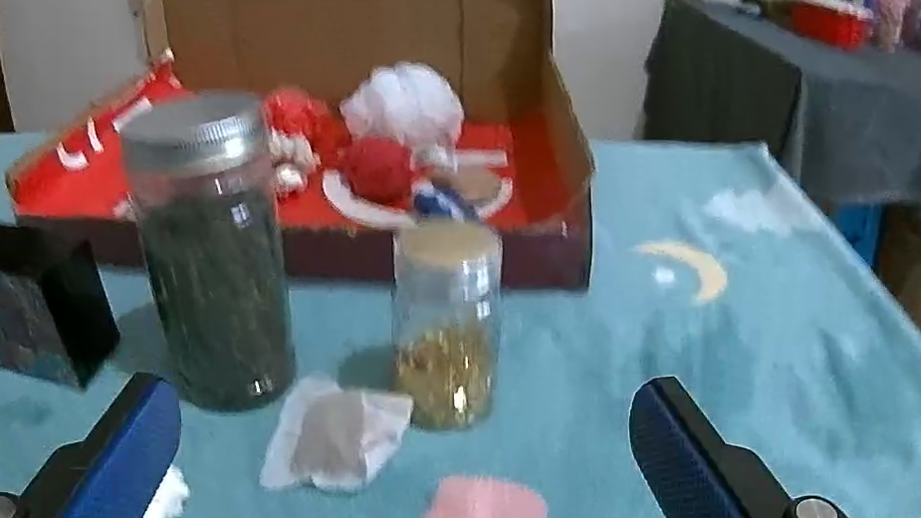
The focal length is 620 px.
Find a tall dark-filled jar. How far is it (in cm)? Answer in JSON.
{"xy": [217, 256], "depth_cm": 22.0}
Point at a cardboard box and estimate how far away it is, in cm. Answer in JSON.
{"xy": [366, 17], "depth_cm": 51.8}
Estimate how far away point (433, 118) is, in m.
0.46
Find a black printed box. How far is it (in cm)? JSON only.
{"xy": [33, 306], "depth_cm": 23.7}
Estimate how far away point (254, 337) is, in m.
0.24
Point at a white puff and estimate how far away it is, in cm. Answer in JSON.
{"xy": [406, 97], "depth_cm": 45.2}
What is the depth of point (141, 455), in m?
0.09
